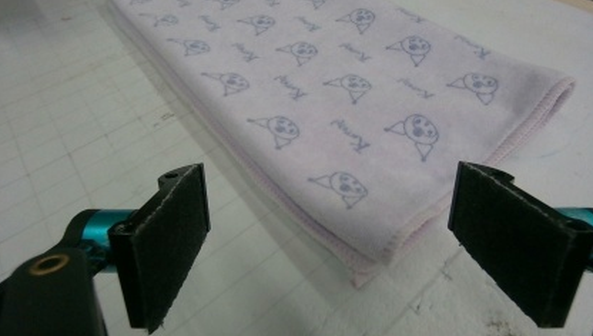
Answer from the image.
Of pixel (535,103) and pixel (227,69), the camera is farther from pixel (227,69).
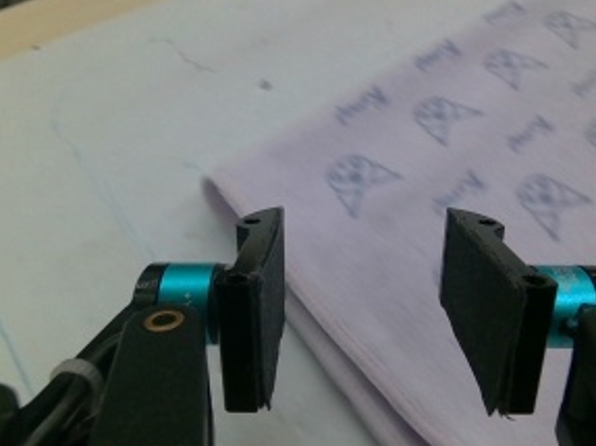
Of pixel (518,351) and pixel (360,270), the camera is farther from pixel (360,270).
